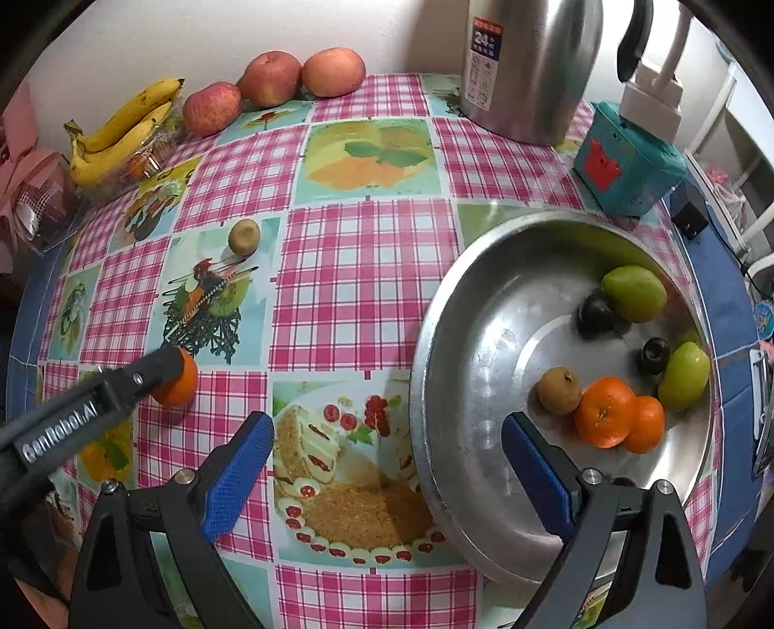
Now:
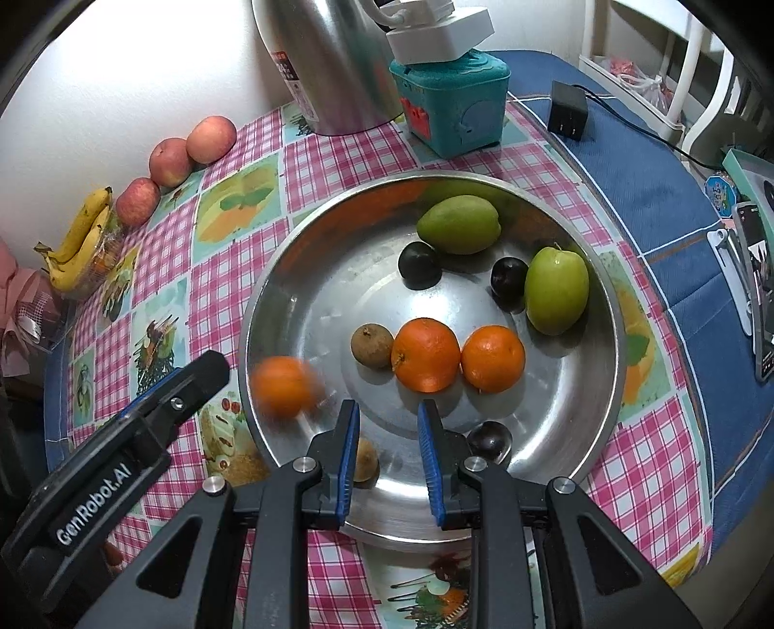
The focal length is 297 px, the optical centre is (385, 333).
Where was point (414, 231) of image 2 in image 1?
[591, 280]
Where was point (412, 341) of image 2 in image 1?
[617, 401]
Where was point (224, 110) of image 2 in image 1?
[356, 49]
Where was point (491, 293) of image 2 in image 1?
[638, 362]
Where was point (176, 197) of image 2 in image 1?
[267, 119]
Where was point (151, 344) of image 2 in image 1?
[198, 289]
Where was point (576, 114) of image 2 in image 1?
[701, 220]
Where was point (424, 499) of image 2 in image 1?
[557, 543]
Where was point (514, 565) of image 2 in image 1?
on the gripper
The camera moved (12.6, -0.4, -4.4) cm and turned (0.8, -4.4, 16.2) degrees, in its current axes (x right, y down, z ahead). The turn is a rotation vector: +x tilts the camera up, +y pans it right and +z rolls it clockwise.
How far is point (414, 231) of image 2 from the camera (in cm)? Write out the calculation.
Same point in image 1: (591, 280)
Lens distortion: too large to triangulate
Depth ≈ 21.3 cm
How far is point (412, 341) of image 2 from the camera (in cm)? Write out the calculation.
Same point in image 1: (617, 401)
Lens distortion: too large to triangulate
Depth ≈ 15.6 cm
